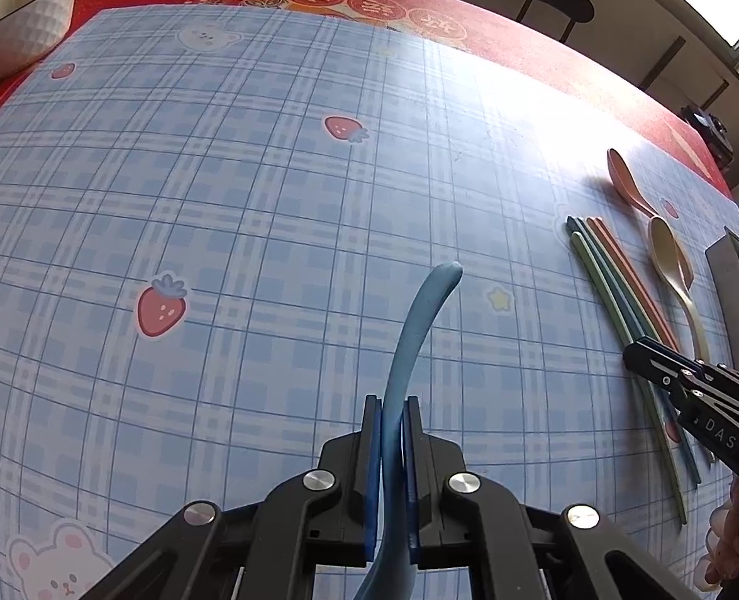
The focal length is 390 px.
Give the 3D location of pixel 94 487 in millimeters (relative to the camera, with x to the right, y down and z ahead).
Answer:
(-118, 78, 119)

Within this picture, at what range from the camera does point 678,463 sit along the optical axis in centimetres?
18.7

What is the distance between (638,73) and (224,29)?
60.10 inches

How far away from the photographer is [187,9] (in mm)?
281

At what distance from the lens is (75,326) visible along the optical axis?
14.5 centimetres

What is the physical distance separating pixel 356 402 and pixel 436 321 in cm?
5.8

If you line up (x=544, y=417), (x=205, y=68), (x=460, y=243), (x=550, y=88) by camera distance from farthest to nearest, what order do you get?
(x=550, y=88)
(x=205, y=68)
(x=460, y=243)
(x=544, y=417)

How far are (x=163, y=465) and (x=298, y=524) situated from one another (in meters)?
0.101

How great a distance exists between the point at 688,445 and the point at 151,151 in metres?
0.408

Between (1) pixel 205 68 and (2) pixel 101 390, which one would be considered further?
(1) pixel 205 68

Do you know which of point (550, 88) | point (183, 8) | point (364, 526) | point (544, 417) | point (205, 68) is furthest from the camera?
point (550, 88)

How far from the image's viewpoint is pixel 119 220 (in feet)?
0.569

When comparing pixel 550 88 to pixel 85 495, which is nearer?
pixel 85 495

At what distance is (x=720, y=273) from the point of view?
0.933 ft

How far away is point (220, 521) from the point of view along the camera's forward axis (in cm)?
6.6

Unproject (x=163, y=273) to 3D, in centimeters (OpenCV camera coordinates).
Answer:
(-10.0, -1.3, 16.8)

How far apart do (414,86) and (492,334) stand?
0.697 feet

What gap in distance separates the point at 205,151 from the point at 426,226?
139 millimetres

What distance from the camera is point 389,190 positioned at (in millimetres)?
222

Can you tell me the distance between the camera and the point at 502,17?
1.448ft

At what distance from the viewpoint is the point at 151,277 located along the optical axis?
0.165 m

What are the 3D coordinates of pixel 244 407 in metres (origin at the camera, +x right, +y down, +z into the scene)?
(-0.053, 0.045, 0.152)

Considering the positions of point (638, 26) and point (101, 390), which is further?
point (638, 26)
